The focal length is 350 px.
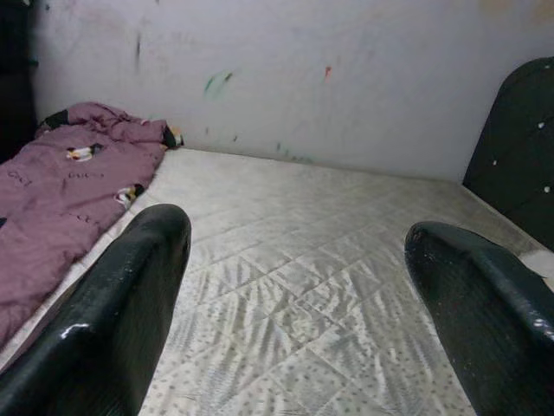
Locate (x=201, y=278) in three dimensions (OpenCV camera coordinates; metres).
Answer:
(-0.168, 0.151, 0.763)

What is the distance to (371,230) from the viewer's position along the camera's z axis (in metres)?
1.086

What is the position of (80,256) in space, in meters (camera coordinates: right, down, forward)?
(-0.430, 0.102, 0.759)

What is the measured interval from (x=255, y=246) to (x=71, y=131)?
88.9 centimetres

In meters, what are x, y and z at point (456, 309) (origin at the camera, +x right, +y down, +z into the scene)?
(0.040, 0.023, 0.079)

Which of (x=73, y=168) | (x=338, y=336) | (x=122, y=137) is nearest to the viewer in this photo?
(x=338, y=336)

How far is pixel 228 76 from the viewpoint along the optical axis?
4.615 ft

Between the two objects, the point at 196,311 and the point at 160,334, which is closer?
the point at 160,334

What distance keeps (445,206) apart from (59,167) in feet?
4.422

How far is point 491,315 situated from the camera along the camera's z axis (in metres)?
0.068

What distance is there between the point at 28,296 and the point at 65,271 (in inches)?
3.99

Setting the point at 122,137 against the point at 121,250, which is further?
the point at 122,137

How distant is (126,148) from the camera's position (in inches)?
50.26

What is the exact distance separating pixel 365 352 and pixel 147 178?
83.7 centimetres

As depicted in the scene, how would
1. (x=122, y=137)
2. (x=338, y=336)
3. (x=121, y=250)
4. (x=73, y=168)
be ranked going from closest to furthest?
(x=121, y=250) < (x=338, y=336) < (x=73, y=168) < (x=122, y=137)

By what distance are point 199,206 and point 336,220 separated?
16.66 inches

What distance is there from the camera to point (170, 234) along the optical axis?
0.086 metres

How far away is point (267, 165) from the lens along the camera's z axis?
4.754ft

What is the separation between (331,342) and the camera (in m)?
0.656

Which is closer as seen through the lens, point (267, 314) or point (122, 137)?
point (267, 314)

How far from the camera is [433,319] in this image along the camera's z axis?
0.090m

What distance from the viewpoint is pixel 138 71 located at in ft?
4.529

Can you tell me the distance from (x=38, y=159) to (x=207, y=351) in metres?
0.885
